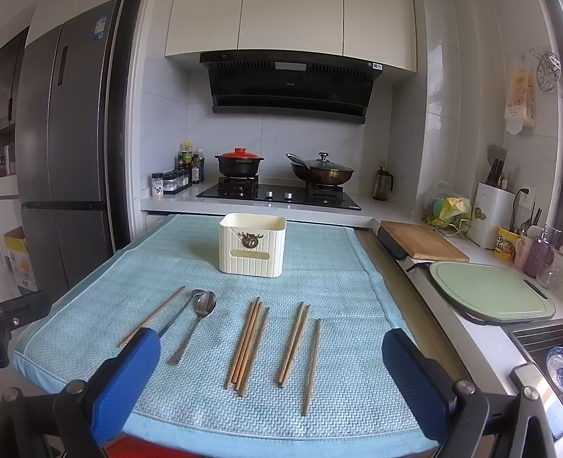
<question>What is the distance between the single wooden chopstick at column 151, row 316 and the wok at column 321, row 173, measured point to point?</question>
<answer>98.4 cm</answer>
<question>Is the cream utensil box at column 253, row 245 further away from the camera than the single wooden chopstick at column 151, row 316?</question>
<answer>Yes</answer>
<question>What's the camera depth reading for the light blue mat at column 344, row 410?</question>
<answer>30.8 cm</answer>
<question>What's the depth to the stove at column 278, row 198?</question>
<answer>125.7 cm</answer>
<question>Would the wooden board at column 423, row 241 be more than 38 cm from the camera in this shot?</question>
<answer>Yes</answer>
<question>camera to the fridge at column 64, row 143 distance pls</question>
<answer>98.7 cm</answer>
<question>How far away from the viewer does the wok at column 321, row 173 sit?</question>
<answer>123.3 cm</answer>
<question>whether pixel column 141, row 223 is farther from the viewer than pixel column 352, row 357</question>
<answer>Yes</answer>
